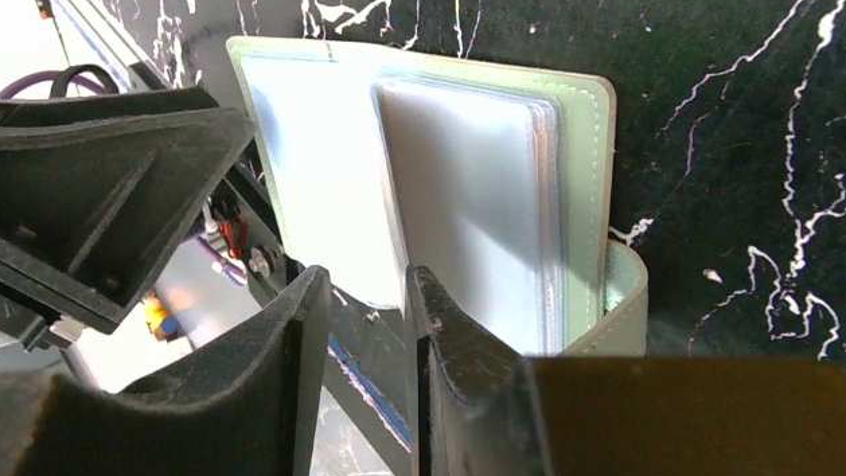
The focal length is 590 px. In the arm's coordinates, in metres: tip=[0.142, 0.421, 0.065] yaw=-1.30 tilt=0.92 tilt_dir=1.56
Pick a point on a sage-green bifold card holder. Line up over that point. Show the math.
Sage-green bifold card holder: at (437, 156)
Going straight down, the gripper lands at: (480, 213)
Gap right in the image ~ -0.018 m
Gap up in the image ~ 0.011 m
Image right, in the arm's axes = (cos(yaw), sin(yaw)) = (cos(-1.30), sin(-1.30)) = (0.267, -0.964)
Image up, in the arm's axes = (-sin(yaw), cos(yaw)) = (0.964, 0.267)
Move = gap right * image right + gap up * image up = -0.018 * (0.267, -0.964) + 0.011 * (0.964, 0.267) = (0.006, 0.020) m
New position = tip + move = (0.142, 0.421) + (0.006, 0.020) = (0.148, 0.441) m
Distance to move = sqrt(0.006**2 + 0.020**2) = 0.021 m
Already lined up (within 0.02 m)? 0.021 >= 0.02, so no
